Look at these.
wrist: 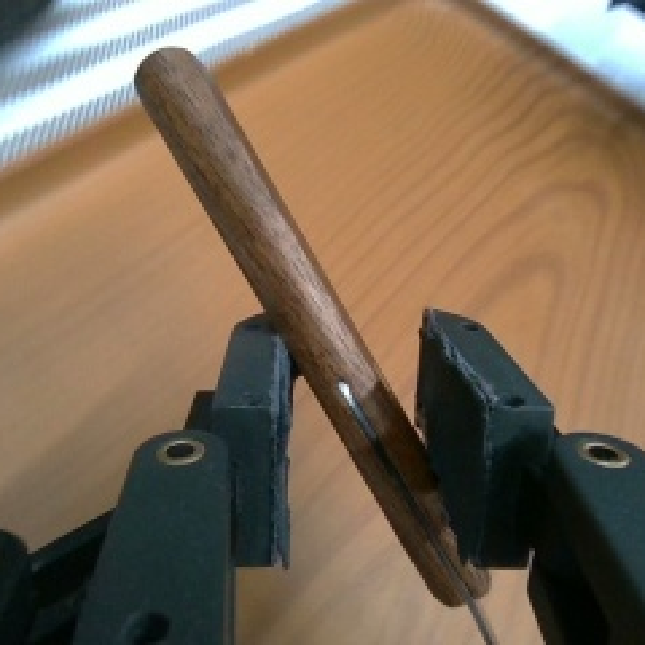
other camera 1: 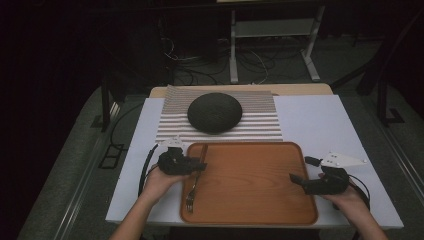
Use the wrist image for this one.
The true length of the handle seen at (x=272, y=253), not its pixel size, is 10 centimeters.
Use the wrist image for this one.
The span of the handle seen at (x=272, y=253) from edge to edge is 1 centimeter.
